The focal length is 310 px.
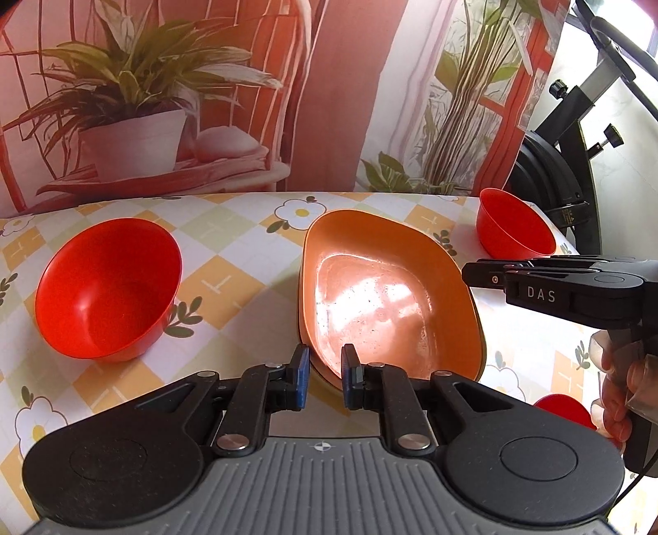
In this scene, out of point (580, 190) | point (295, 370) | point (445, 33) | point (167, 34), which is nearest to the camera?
point (295, 370)

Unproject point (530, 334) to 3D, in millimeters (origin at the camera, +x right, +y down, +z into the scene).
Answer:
(219, 59, 266)

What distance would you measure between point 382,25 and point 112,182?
41.0cm

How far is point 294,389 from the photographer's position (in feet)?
0.33

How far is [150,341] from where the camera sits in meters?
0.18

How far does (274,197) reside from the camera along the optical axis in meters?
0.34

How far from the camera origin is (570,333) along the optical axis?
276mm

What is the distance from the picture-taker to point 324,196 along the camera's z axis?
0.35 m

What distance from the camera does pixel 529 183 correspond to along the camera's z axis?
62.5 centimetres

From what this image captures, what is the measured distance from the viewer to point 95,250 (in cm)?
19.4

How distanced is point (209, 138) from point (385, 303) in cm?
31.2

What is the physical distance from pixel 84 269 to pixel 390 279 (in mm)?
245

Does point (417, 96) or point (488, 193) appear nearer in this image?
point (488, 193)

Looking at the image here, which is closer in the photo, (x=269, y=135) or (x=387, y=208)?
(x=387, y=208)

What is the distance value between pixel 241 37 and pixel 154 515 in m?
0.39

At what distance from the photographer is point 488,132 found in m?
0.49

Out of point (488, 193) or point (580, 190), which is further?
point (580, 190)

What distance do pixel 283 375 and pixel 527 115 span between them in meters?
0.69

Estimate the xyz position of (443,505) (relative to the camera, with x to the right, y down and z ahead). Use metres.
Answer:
(0.021, 0.040, 0.040)

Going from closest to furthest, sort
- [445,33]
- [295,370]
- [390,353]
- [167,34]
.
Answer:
[295,370] → [390,353] → [167,34] → [445,33]

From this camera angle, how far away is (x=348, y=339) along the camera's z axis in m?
0.19

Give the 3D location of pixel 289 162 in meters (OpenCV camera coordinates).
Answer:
(-0.050, -0.172, 0.436)

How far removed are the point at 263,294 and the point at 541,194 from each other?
724mm
